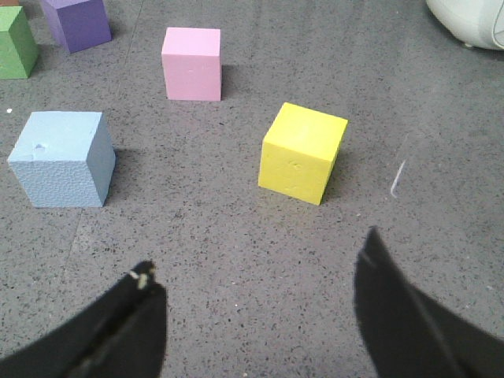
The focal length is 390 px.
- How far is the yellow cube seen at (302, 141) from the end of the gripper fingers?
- Something like 22.8 cm.
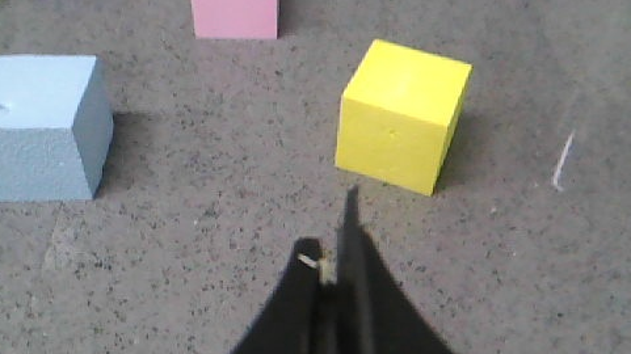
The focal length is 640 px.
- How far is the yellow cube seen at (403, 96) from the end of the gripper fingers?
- Something like 25.1 cm.
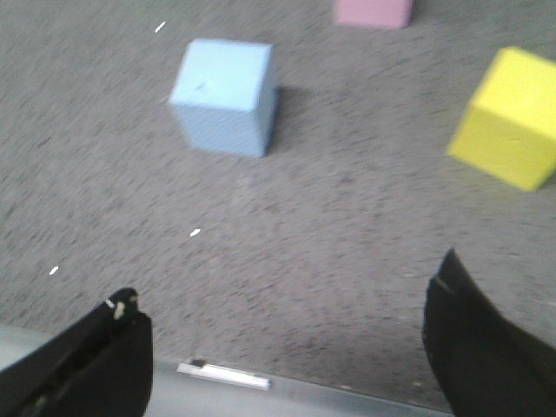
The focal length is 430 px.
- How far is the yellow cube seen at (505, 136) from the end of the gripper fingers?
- Something like 23.3 cm.
